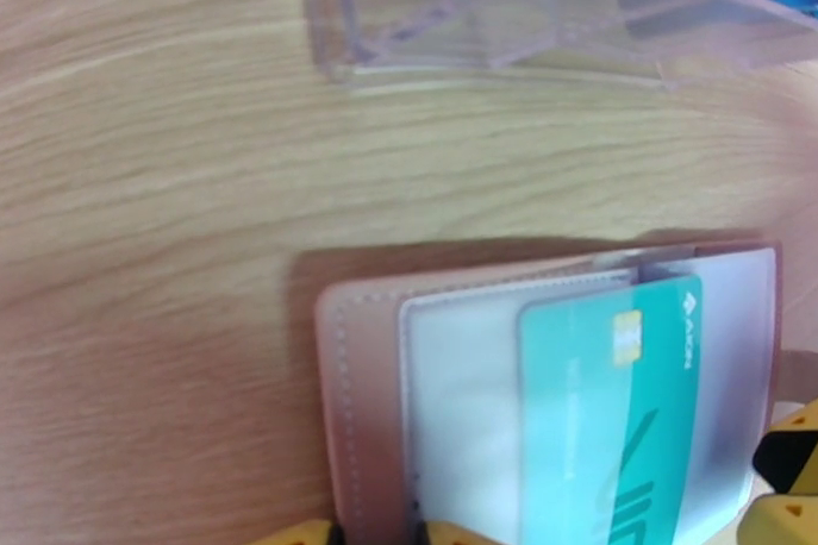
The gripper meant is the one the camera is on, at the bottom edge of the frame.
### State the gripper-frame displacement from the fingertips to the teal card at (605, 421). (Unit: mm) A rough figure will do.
Right 49 mm / up 14 mm / forward 16 mm

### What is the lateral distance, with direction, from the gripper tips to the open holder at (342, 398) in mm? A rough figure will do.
Left 7 mm

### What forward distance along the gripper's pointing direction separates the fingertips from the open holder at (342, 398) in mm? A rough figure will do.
10 mm

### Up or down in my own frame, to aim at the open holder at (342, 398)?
Up

